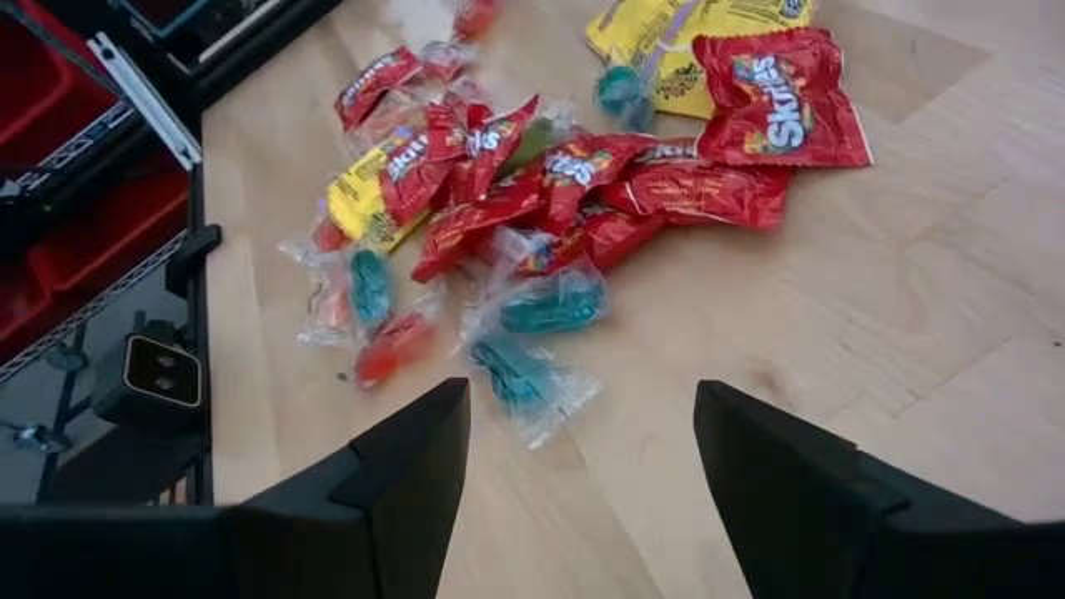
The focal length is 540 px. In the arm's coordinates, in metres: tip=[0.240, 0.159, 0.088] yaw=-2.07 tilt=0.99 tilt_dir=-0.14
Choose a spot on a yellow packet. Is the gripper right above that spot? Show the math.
Yellow packet: pixel (641, 34)
Going straight down, the gripper lands at: (703, 491)
Offset right in the image ≈ 0.004 m
Offset up in the image ≈ 0.262 m
Image right, in the arm's axes = (cos(yaw), sin(yaw)) = (cos(-2.07), sin(-2.07)) = (-0.479, -0.878)
Image up, in the arm's axes = (-sin(yaw), cos(yaw)) = (0.878, -0.479)
Move = offset right × image right + offset up × image up = 0.004 × (-0.479, -0.878) + 0.262 × (0.878, -0.479) = (0.228, -0.129) m
Target = tip + move = (0.240, 0.159) + (0.228, -0.129) = (0.468, 0.030) m
Distance to move = √(0.228² + (-0.129)²) = 0.262 m
Lined up (within 0.02 m)? 0.262 ≥ 0.02, so no
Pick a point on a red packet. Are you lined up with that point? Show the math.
Red packet: pixel (396, 65)
Going straight down, the gripper lands at: (703, 491)
Offset right in the image ≈ -0.186 m
Offset up in the image ≈ 0.342 m
Image right, in the arm's axes = (cos(yaw), sin(yaw)) = (cos(-2.07), sin(-2.07)) = (-0.479, -0.878)
Image up, in the arm's axes = (-sin(yaw), cos(yaw)) = (0.878, -0.479)
Move = offset right × image right + offset up × image up = -0.186 × (-0.479, -0.878) + 0.342 × (0.878, -0.479) = (0.389, -0.001) m
Target = tip + move = (0.240, 0.159) + (0.389, -0.001) = (0.629, 0.158) m
Distance to move = √(0.389² + (-0.001)²) = 0.389 m
Lined up (within 0.02 m)? 0.389 ≥ 0.02, so no
